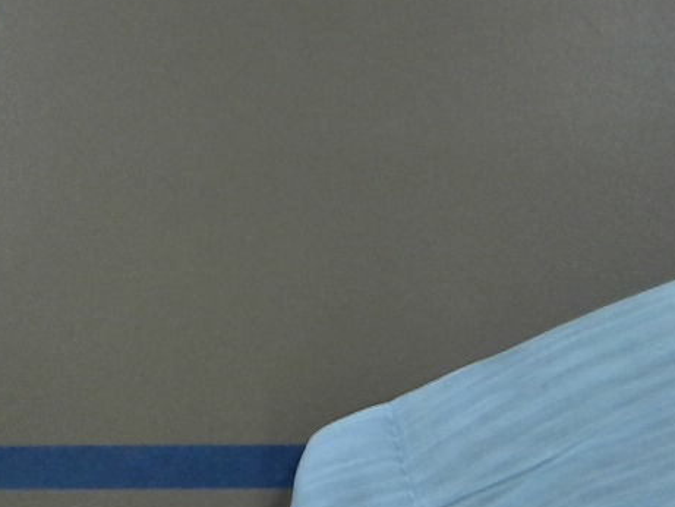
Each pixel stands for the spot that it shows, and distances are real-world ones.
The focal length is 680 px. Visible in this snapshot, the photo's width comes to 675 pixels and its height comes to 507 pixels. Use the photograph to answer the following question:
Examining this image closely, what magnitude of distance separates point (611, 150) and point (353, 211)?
0.07 meters

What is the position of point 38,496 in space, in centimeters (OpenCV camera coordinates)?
(-7.1, 5.7, 15.7)

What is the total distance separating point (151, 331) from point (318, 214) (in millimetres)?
53

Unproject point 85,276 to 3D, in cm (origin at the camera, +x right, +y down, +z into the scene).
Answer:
(-6.5, 0.6, 17.3)

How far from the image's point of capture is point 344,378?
168 mm

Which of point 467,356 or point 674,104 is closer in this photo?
point 467,356

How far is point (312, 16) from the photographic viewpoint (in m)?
0.20

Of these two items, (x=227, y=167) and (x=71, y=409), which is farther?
(x=227, y=167)

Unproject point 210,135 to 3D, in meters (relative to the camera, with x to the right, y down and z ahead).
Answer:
(-0.035, -0.033, 0.186)

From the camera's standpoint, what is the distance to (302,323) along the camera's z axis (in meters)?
0.17

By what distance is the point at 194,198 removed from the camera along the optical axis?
0.591ft

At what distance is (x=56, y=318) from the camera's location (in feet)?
0.56

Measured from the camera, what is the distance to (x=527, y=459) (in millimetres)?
163

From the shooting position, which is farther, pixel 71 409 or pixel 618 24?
pixel 618 24

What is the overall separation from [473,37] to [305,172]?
0.06 metres

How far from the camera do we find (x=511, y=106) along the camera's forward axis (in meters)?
0.19

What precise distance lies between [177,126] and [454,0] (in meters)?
0.09

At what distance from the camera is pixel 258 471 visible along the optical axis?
161 millimetres

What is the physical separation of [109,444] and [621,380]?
0.12 meters

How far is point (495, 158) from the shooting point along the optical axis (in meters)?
0.19
